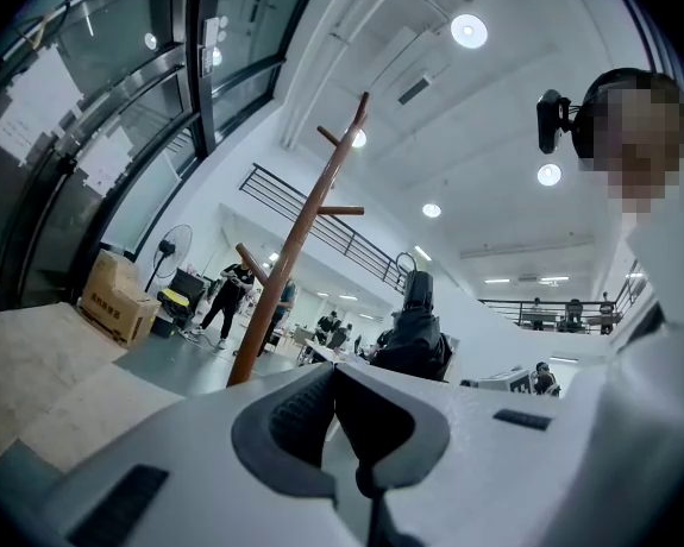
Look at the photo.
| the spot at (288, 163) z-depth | 13.1 ft |
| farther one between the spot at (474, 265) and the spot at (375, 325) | the spot at (474, 265) |
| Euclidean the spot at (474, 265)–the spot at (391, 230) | 14.6 ft |
